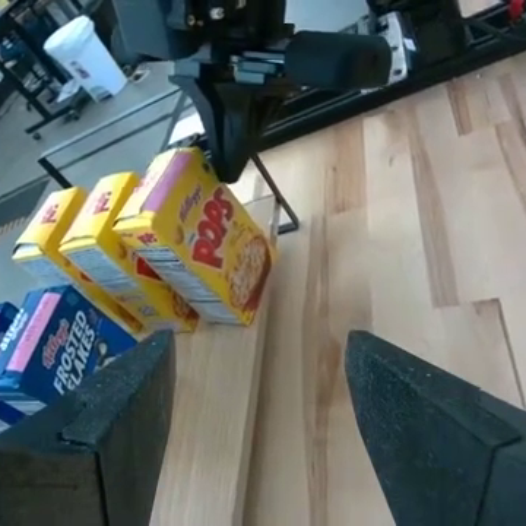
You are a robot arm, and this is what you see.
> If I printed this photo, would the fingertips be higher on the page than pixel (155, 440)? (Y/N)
Y.
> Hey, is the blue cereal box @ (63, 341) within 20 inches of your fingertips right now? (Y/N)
Y.
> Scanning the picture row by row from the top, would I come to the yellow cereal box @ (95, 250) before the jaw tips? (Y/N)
Y.
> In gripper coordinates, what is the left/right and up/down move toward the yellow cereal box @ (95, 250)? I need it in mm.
You'd move 97 millimeters left and 46 millimeters down.
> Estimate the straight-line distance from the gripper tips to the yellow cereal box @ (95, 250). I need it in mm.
I estimate 241 millimeters.
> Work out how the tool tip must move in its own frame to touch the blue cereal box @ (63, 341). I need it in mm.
Go 107 millimeters left, 88 millimeters down and 164 millimeters forward.
